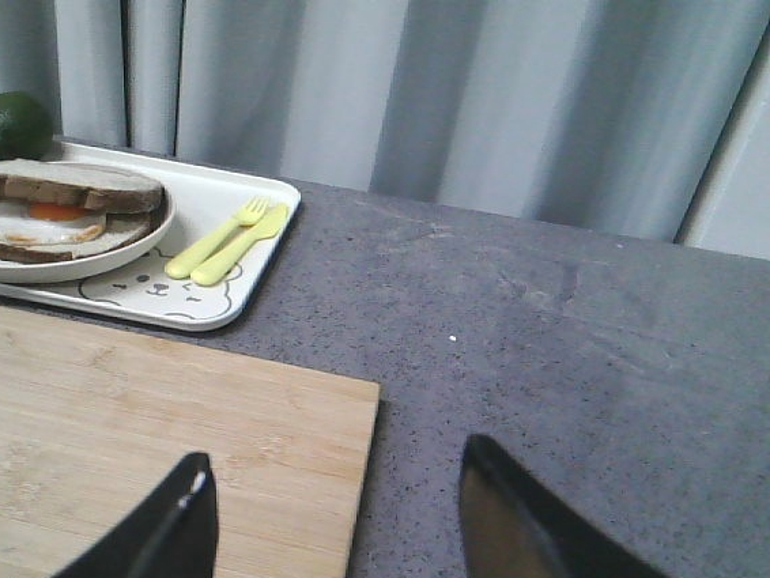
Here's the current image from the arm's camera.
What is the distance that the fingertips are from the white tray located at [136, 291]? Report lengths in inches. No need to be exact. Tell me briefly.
It measures 16 inches.
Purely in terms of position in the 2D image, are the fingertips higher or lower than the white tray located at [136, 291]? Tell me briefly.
In the 2D image, the fingertips appear lower than the white tray located at [136, 291].
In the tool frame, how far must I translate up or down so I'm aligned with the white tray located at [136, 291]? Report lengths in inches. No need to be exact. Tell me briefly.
The gripper should go 4 inches down.
